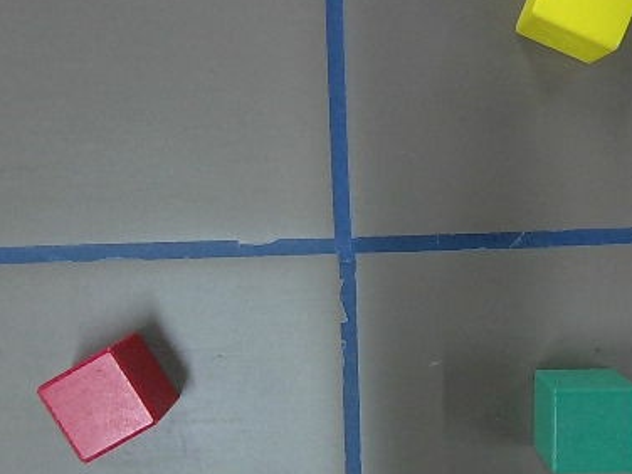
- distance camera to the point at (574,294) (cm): 46.0
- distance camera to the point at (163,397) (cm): 45.5
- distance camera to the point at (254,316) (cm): 47.2
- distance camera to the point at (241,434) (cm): 47.6
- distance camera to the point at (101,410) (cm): 42.6
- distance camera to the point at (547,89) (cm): 45.5
